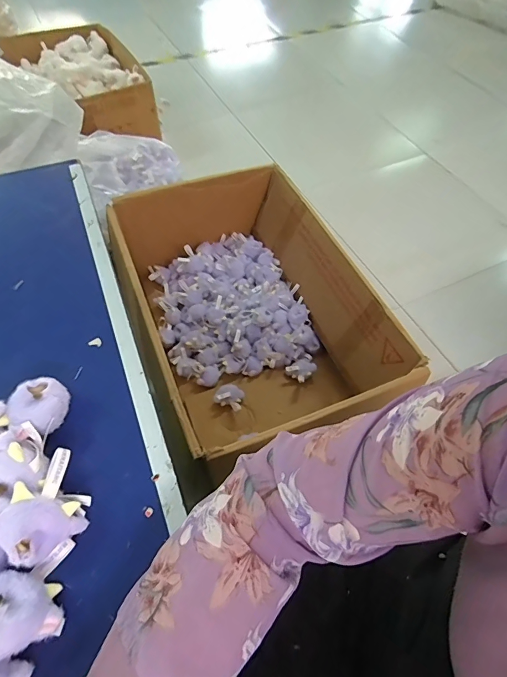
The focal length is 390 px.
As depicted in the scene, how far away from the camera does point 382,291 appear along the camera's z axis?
1.18m

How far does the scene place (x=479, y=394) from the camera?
21.7 centimetres

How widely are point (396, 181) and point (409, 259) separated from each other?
1.088ft

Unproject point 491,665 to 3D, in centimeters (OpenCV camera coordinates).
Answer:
(15.0, 20.5, 24.3)

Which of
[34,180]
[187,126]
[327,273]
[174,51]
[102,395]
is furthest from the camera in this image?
[174,51]

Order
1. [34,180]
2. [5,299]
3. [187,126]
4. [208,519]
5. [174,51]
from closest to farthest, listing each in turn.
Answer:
[208,519]
[5,299]
[34,180]
[187,126]
[174,51]

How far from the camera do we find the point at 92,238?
54.1cm

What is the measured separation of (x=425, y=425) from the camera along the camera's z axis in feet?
0.77

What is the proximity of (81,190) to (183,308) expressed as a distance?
0.51 meters

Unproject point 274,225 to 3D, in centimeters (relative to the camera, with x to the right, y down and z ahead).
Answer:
(5.9, -31.5, 107.4)

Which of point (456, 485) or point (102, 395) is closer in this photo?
point (456, 485)

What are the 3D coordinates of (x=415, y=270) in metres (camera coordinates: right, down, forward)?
(0.699, -0.293, 1.668)

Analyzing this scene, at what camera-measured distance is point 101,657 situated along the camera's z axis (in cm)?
25.7

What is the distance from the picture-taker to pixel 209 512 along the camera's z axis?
1.006 feet

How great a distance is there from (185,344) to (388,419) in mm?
782

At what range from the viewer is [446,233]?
147.7cm

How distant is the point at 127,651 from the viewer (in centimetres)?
25.4

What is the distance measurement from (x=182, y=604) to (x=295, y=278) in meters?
0.88

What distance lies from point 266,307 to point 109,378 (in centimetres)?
62.5

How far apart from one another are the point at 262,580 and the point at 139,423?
19.2 cm

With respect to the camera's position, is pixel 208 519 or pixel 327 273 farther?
pixel 327 273

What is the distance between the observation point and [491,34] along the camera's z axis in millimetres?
2106

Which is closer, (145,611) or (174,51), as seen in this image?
(145,611)
